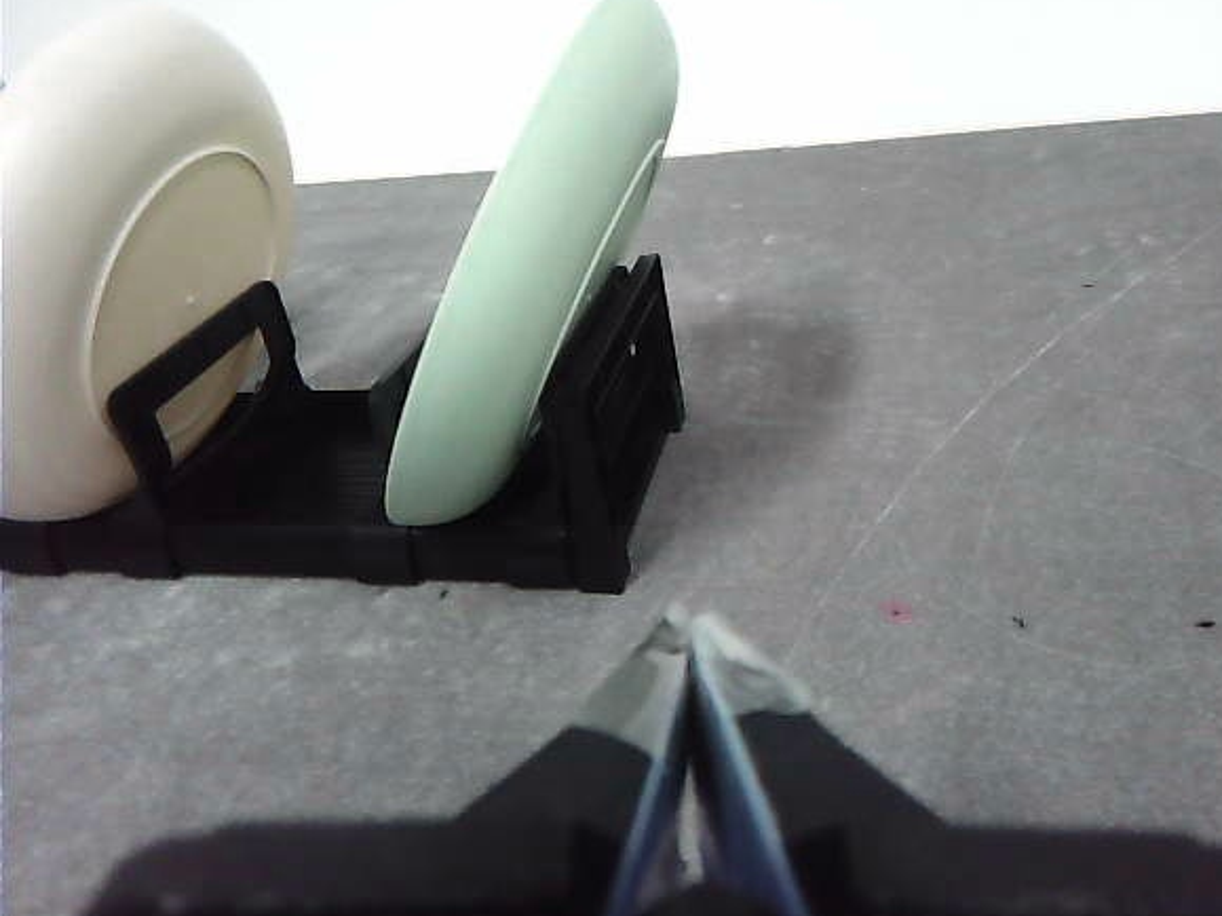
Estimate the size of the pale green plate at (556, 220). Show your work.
True size ~ 17.3 cm
Opposite edges: (406, 521), (660, 13)
Size in the image = sqrt((660 - 406)**2 + (521 - 13)**2) = 568 px
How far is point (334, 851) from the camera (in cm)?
5.5
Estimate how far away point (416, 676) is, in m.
0.308
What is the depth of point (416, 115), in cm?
78.4
